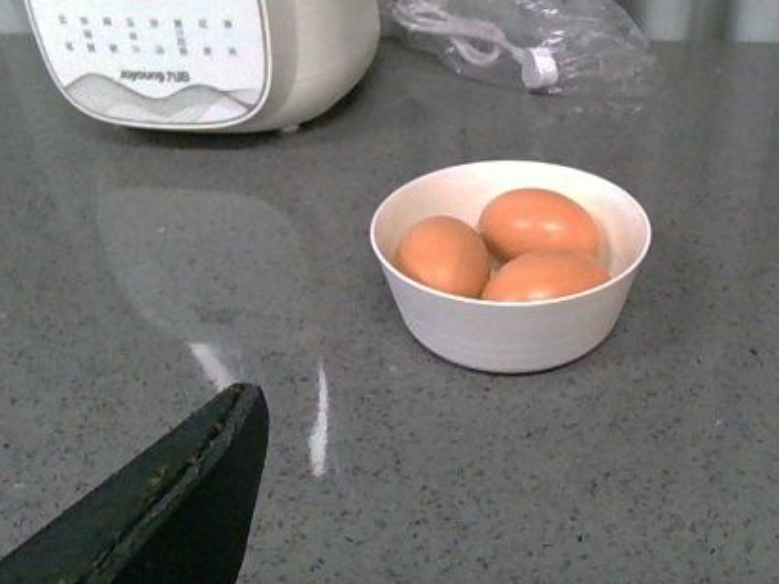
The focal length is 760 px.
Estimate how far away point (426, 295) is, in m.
0.278
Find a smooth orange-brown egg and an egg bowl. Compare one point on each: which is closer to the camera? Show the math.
Smooth orange-brown egg: at (522, 222), depth ≈ 33.7 cm
Egg bowl: at (505, 339), depth ≈ 28.2 cm
Comparison: 28.2 < 33.7
Answer: egg bowl
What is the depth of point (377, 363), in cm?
31.0
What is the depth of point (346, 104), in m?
0.561
